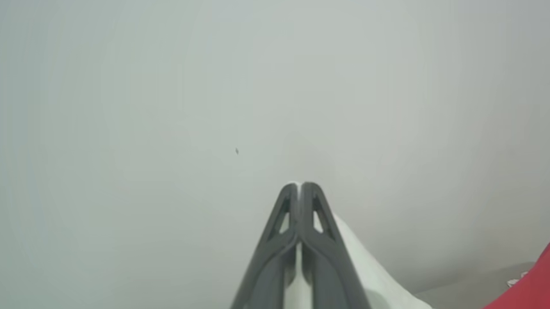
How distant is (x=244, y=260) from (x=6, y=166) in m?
0.35

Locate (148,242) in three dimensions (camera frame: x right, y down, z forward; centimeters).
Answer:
(-18.9, 13.2, 46.7)

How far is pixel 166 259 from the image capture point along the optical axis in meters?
0.48

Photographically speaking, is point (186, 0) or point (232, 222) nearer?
point (186, 0)

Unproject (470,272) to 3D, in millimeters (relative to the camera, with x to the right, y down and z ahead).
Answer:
(505, 302, 736)

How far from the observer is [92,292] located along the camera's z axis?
461mm

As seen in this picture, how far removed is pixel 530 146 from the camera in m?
0.67

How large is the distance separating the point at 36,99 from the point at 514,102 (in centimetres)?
80.7

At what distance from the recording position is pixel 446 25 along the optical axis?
1.682ft

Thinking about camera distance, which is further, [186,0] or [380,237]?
[380,237]

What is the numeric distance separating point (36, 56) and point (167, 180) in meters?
0.20

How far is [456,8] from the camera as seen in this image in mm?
508

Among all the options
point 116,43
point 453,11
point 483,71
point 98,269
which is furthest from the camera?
point 483,71

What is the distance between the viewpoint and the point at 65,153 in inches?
15.90

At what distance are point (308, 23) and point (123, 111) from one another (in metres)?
0.27

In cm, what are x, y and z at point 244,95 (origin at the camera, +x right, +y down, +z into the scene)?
(-4.1, -8.2, 45.2)

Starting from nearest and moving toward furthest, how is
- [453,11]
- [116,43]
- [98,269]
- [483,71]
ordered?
[116,43]
[98,269]
[453,11]
[483,71]

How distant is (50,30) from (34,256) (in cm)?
29.6

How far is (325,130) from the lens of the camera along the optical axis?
19.91 inches

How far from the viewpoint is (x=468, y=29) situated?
1.726 ft

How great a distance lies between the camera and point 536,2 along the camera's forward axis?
1.807 feet
